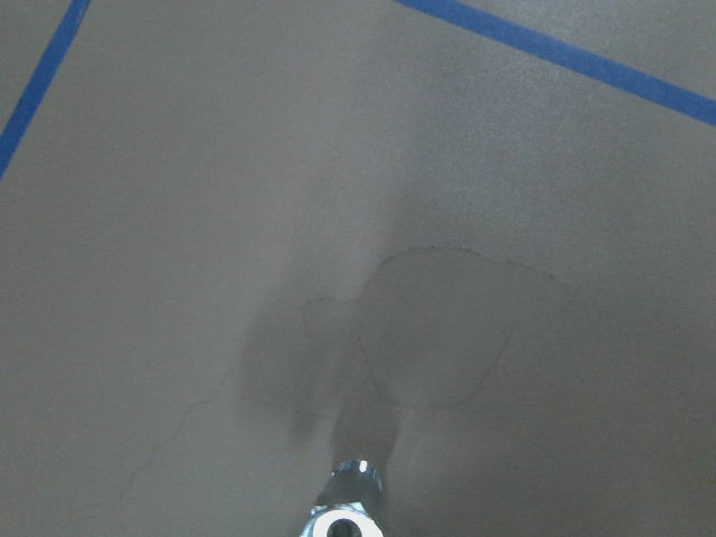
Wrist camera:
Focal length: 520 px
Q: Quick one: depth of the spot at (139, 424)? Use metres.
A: 0.217 meters
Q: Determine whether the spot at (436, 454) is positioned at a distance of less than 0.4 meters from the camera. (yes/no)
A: yes
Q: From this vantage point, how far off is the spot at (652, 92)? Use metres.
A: 0.214 meters
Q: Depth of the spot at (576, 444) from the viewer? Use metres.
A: 0.204 meters
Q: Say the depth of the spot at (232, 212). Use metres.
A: 0.223 meters
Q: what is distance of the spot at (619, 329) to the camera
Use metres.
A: 0.206 meters
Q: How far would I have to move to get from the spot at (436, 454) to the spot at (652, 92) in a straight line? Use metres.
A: 0.174 meters
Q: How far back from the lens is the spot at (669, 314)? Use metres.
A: 0.206 meters
